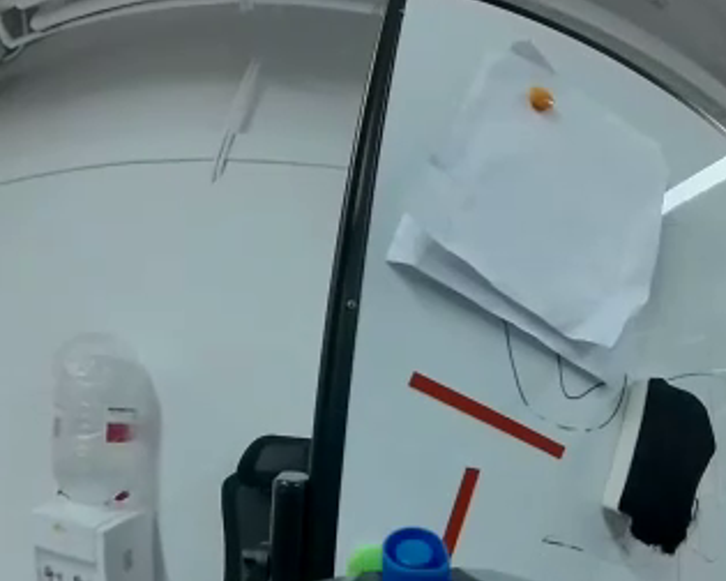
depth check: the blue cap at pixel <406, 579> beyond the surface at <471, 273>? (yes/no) No
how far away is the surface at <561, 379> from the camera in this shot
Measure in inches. 9.0 inches
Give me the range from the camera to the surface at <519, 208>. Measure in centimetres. 26.8 centimetres
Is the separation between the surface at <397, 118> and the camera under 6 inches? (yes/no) No
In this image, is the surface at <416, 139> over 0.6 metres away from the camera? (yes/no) No
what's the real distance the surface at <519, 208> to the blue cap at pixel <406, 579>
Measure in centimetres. 26.9 centimetres
